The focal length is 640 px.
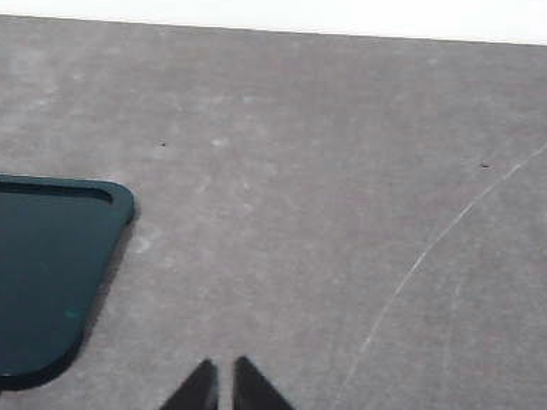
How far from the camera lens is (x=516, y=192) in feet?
1.413

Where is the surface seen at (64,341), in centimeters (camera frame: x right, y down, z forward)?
(-9.3, 6.1, 27.7)

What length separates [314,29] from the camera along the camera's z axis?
688 millimetres

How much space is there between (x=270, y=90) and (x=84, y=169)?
0.652ft

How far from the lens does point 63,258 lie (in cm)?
33.0

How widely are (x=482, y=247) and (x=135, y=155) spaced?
0.231 m

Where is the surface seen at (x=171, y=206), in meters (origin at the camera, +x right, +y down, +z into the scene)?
(-0.063, 0.001, 0.388)

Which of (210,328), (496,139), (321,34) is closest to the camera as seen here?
(210,328)

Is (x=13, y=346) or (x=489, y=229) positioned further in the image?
(x=489, y=229)

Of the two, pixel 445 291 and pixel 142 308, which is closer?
pixel 142 308

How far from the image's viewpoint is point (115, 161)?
0.431m

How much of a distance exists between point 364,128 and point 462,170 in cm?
8.5

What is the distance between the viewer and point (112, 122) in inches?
19.01

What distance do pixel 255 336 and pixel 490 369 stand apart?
105 millimetres

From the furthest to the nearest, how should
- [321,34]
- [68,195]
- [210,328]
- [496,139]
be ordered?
1. [321,34]
2. [496,139]
3. [68,195]
4. [210,328]

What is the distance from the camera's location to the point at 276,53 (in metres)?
0.640

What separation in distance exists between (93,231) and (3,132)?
0.508ft

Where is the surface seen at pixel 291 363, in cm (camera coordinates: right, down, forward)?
(0.8, 7.1, 28.4)

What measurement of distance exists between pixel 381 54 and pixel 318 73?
8.8 cm

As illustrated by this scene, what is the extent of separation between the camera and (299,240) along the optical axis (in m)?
0.366

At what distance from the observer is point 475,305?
0.329 meters

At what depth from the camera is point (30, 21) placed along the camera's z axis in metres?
0.678

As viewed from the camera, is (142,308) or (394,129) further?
(394,129)
